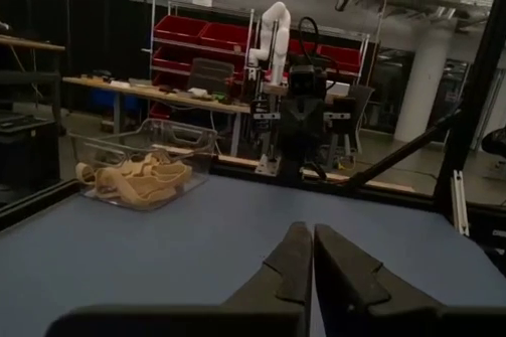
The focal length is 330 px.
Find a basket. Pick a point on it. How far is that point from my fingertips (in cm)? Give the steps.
Where the fingertips would meet: pixel (315, 240), depth ≈ 11.0 cm
Basket: pixel (143, 166), depth ≈ 62.0 cm
Forward = object depth - fingertip depth = 62.0 - 11.0 = 51.0 cm
Right of the fingertips ≈ -28.1 cm
Down from the fingertips ≈ -5.2 cm
Distance = √(forward² + right² + down²) = √(51.0² + (-28.1)² + (-5.2)²) = 58.5 cm
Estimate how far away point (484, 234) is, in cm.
79.4
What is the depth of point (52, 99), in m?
3.37
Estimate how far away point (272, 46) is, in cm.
250.8
